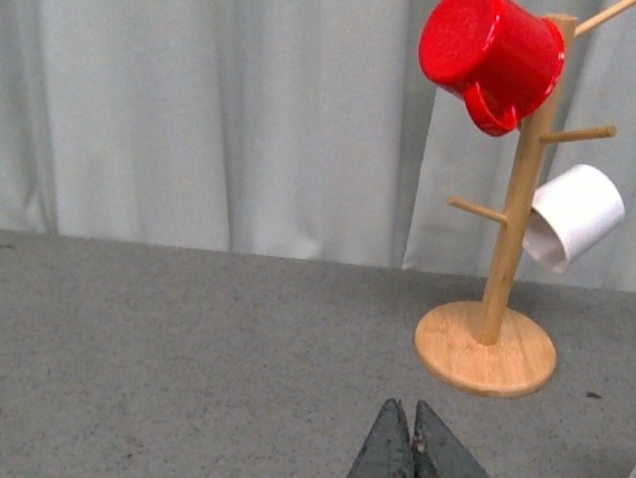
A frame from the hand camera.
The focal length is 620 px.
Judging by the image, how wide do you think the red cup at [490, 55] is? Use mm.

93 mm wide.

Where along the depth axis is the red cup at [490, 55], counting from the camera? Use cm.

Approximately 37.4 cm.

